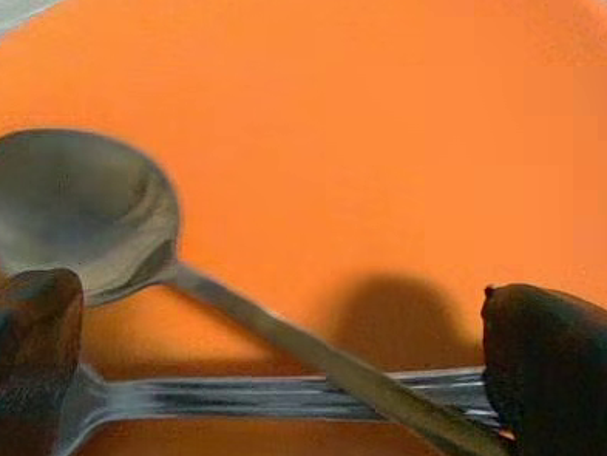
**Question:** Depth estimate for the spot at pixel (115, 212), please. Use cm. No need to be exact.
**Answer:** 14 cm

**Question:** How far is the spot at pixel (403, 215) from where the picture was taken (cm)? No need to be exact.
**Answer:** 13 cm

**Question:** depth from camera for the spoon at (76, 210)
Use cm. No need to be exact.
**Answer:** 14 cm

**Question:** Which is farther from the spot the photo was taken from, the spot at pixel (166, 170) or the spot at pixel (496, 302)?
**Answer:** the spot at pixel (166, 170)

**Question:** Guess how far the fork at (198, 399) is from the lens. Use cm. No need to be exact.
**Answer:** 11 cm

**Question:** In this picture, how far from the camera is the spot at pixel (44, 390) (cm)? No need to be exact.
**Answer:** 8 cm

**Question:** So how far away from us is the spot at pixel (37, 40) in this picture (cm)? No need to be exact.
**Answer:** 18 cm

